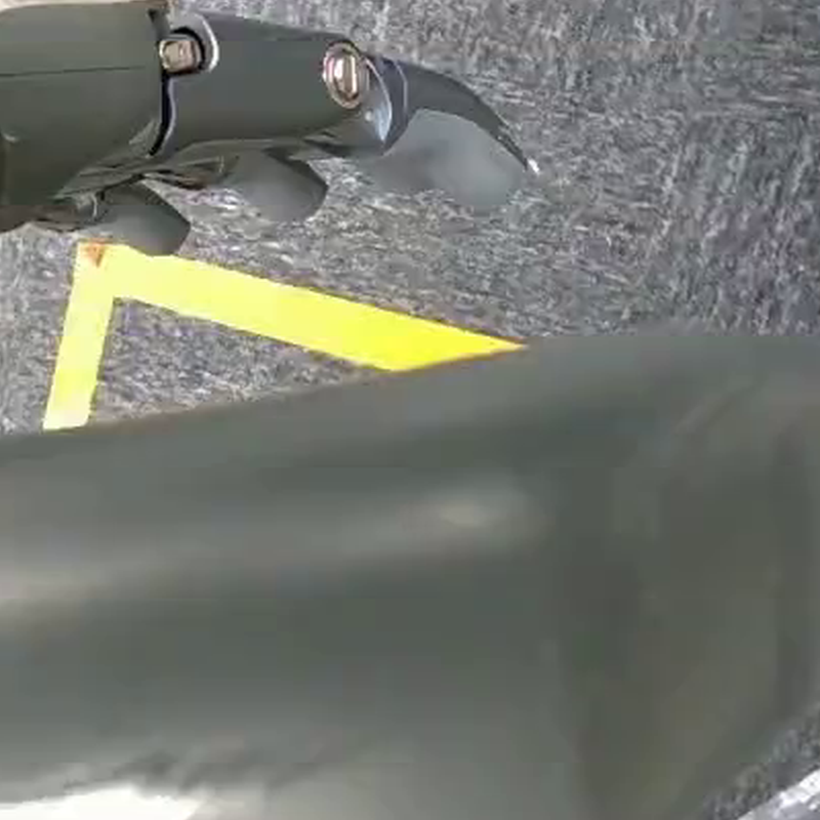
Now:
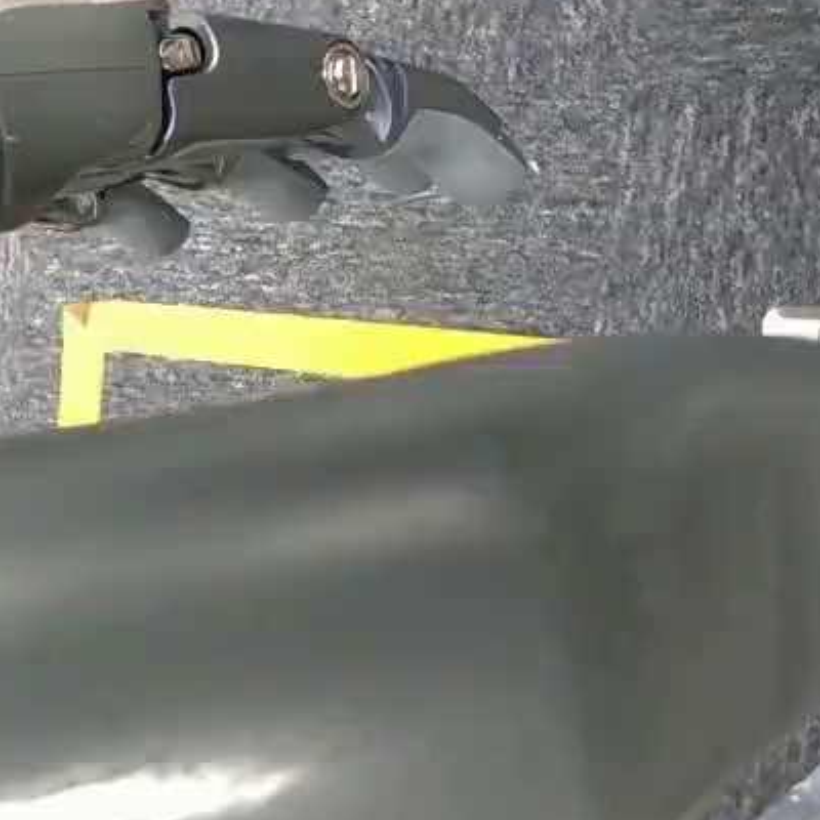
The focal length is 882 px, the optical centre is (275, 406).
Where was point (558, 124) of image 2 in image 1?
[608, 140]
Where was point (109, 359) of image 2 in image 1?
[117, 305]
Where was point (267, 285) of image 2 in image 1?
[288, 256]
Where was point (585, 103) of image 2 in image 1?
[639, 124]
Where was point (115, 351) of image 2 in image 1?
[125, 297]
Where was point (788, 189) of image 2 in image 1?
out of view
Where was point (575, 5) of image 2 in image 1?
[646, 20]
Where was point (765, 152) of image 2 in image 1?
[811, 204]
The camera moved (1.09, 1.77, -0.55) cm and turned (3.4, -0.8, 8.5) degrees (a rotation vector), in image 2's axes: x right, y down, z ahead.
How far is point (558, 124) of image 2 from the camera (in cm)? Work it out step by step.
Match in image 1: (608, 140)
Lens distortion: small
Without the rotation = (608, 140) rotated by (-3.4, 0.8, -8.5) degrees = (577, 149)
Disparity in y = 149 − 124 = 25 px
Pixels from centre = 149 − 406 = -257 px
Depth = (focal length × move down − pixels from centre × move ahead) / disparity = (882 × 1.77 − (-257) × (-0.55)) / 25 = (1561.14 − 141.35) / 25 = 1419.79 / 25 = 56.8 cm
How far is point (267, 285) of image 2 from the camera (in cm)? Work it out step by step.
Match in image 1: (288, 256)
Lens distortion: small
Without the rotation = (288, 256) rotated by (-3.4, 0.8, -8.5) degrees = (282, 308)
Disparity in y = 308 − 285 = 23 px
Pixels from centre = 308 − 406 = -98 px
Depth = (focal length × move down − pixels from centre × move ahead) / disparity = (882 × 1.77 − (-98) × (-0.55)) / 23 = (1561.14 − 53.9) / 23 = 1507.24 / 23 = 65.5 cm
